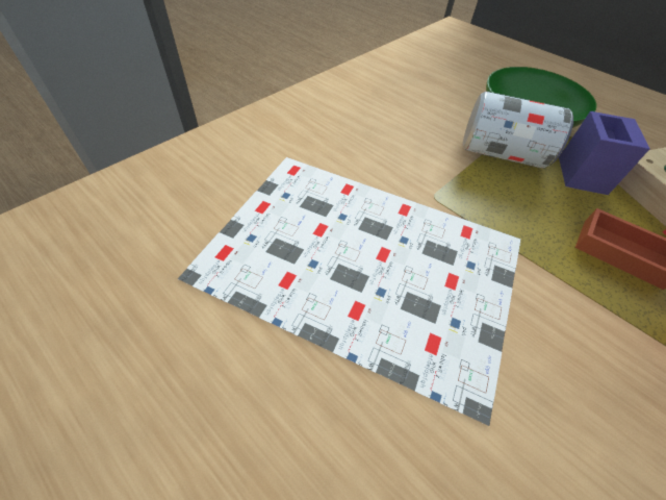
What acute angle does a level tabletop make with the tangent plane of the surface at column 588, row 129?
90 deg

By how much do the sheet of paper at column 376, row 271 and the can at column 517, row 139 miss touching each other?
0.112 m

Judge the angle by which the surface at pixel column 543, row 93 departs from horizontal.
35 deg

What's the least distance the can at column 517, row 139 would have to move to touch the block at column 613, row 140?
0.022 m

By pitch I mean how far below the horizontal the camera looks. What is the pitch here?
52 deg

